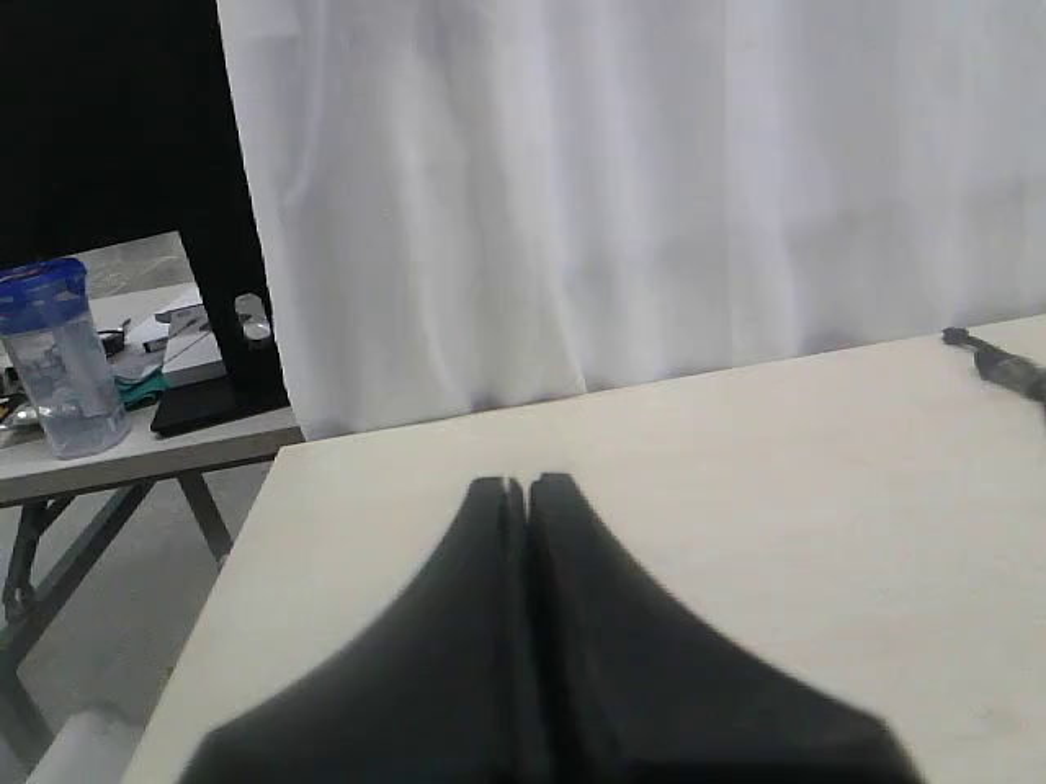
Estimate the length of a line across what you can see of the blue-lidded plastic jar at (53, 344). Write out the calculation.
Actual size ≈ 18.2 cm
Edges: (31, 265), (85, 454)
Size in pixels = √((85 - 31)² + (454 - 265)²) = 197 px
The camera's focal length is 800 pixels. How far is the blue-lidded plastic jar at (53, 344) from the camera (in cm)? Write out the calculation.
Depth = focal length · actual size / size in pixels = 800 · 18.2 / 197 = 73.9 cm
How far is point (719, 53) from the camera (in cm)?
63.0
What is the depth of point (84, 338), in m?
0.76
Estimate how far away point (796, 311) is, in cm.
71.9
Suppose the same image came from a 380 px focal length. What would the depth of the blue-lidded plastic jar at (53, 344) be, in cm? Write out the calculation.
Depth = focal length · actual size / size in pixels = 380 · 18.2 / 197 = 35.1 cm
